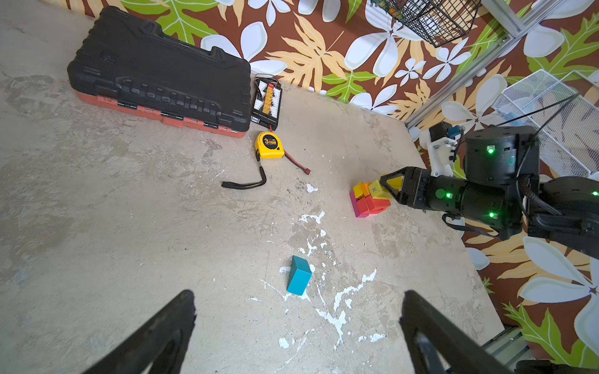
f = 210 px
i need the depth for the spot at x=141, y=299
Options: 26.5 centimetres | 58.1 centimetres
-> 26.5 centimetres
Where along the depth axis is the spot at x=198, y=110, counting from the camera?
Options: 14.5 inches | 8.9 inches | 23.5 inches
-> 14.5 inches
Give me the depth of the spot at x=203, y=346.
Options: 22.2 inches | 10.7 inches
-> 10.7 inches
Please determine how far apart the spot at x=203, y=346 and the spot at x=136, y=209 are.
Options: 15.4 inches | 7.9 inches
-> 7.9 inches
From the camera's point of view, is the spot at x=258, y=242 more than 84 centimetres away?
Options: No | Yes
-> No
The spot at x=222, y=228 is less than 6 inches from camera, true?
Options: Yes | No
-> No
